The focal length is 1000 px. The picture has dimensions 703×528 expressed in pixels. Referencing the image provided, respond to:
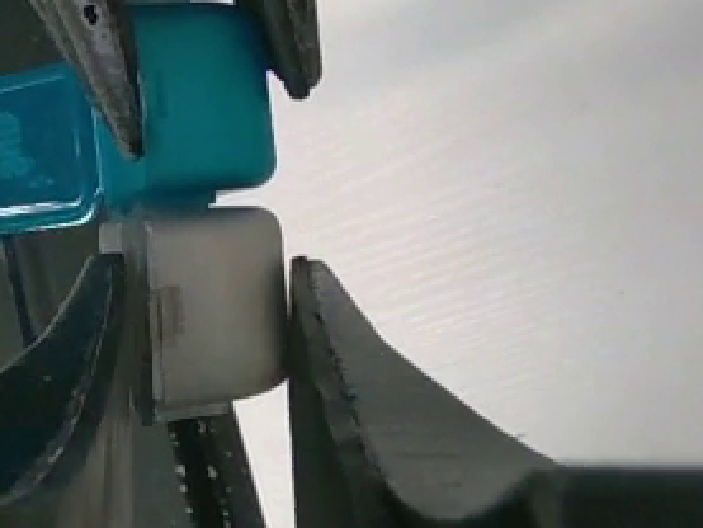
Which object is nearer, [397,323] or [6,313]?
[397,323]

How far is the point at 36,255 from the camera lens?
1.426 ft

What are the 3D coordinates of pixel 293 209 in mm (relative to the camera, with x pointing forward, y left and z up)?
(395, 24, 22)

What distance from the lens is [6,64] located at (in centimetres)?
44.8

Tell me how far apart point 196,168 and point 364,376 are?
1.90 inches

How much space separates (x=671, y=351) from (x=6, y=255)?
0.917ft

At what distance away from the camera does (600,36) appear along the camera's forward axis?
0.357 metres

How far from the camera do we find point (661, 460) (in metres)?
0.343

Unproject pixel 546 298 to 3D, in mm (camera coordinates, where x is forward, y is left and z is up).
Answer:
(358, -67, -11)

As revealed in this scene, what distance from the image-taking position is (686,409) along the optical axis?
340 mm

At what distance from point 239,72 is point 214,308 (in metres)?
0.033

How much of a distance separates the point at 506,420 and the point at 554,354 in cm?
2.9

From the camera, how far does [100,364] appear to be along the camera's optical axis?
101mm

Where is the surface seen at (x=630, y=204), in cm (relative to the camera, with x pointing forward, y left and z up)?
(35.0, -9.4, 2.1)

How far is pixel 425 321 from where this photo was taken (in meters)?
0.373

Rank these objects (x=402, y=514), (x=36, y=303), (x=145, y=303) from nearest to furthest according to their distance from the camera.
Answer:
1. (x=402, y=514)
2. (x=145, y=303)
3. (x=36, y=303)

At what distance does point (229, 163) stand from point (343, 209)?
25.0 cm

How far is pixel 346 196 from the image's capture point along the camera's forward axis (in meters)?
0.387

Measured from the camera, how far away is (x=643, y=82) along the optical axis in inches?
13.80

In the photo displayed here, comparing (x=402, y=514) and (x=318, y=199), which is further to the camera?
(x=318, y=199)

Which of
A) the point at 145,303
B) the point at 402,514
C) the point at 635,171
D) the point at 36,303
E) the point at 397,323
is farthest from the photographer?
the point at 36,303

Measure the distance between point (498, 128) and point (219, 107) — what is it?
0.796ft
